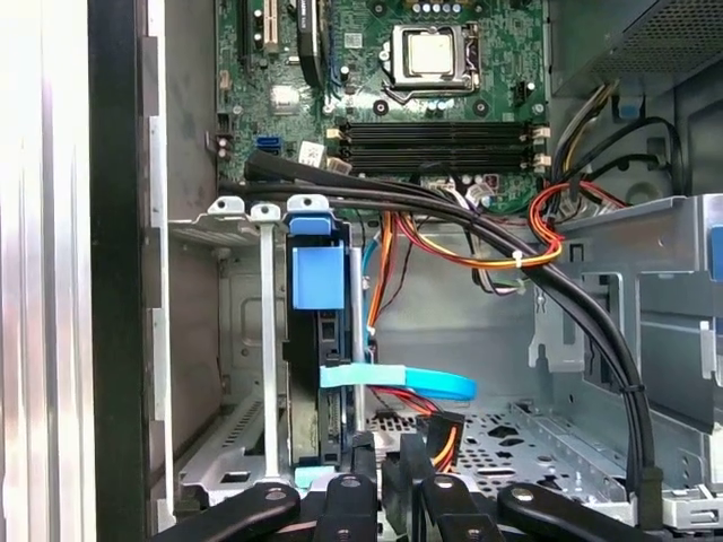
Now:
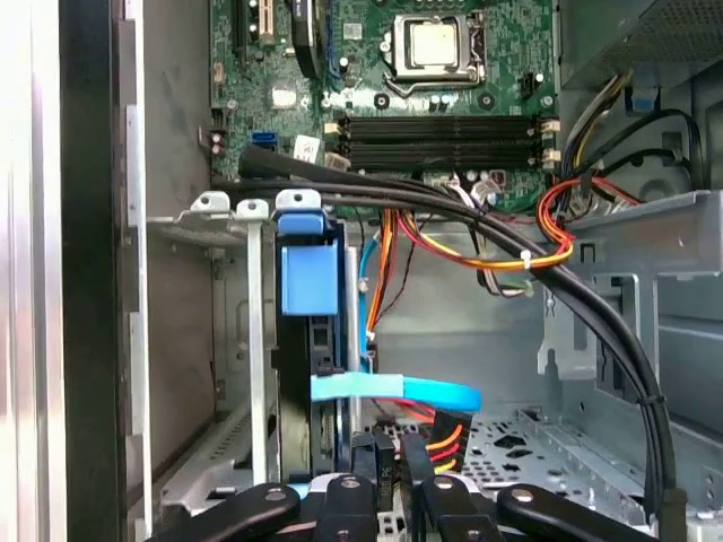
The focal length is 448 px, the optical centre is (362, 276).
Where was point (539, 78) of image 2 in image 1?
[531, 86]
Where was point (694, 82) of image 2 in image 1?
[676, 92]
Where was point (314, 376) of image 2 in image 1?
[323, 366]
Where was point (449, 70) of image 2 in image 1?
[445, 78]
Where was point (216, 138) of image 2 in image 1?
[222, 142]
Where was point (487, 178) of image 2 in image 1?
[481, 182]
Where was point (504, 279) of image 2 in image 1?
[497, 277]
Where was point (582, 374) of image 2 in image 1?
[570, 367]
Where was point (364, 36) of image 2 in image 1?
[364, 45]
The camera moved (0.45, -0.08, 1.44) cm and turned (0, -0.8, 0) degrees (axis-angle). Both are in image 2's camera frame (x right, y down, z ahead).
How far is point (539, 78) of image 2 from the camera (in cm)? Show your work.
Match in image 1: (531, 86)
Lens distortion: small
Without the rotation = (531, 86) rotated by (0, 0.8, 0) degrees = (538, 85)
Shift in y = 85 − 78 = 7 px, too small to triangulate
Depth ≈ 30.5 cm
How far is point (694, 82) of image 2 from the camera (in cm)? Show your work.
Match in image 1: (676, 92)
Lens distortion: small
Without the rotation = (676, 92) rotated by (0, 0.8, 0) degrees = (685, 90)
Shift in x = 685 − 694 = -9 px, too small to triangulate
Depth ≈ 32.5 cm
